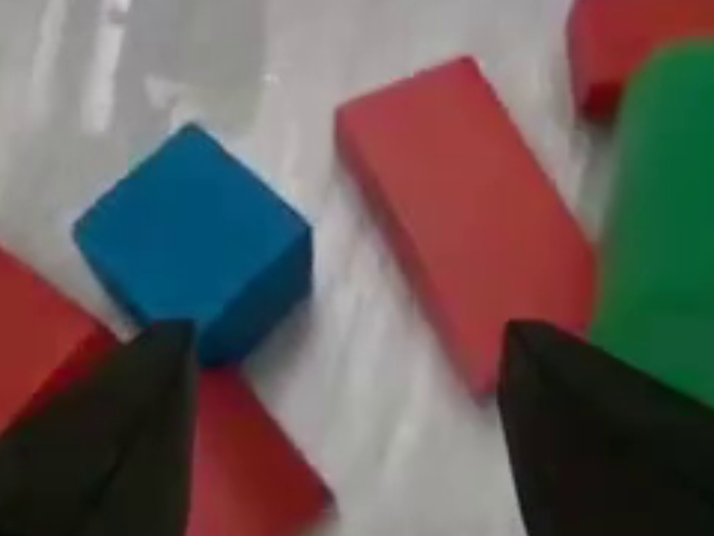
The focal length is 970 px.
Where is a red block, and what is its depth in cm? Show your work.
Pixel: (456, 189)
Edge pixels: (399, 258), (546, 179)
Size in pixels = sqrt((546 - 399)^2 + (258 - 179)^2) = 167 px
Physical size: about 3.0 cm
Distance from the camera = focal length * physical size / size in pixels = 970 * 3.0 / 167 = 17.4 cm
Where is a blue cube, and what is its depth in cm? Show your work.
Pixel: (194, 239)
Edge pixels: (125, 176), (272, 323)
Size in pixels = sqrt((272 - 125)^2 + (323 - 176)^2) = 208 px
Physical size: about 3.7 cm
Distance from the camera = focal length * physical size / size in pixels = 970 * 3.7 / 208 = 17.3 cm
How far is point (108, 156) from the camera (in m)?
0.205
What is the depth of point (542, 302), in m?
0.167
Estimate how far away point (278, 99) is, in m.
0.208
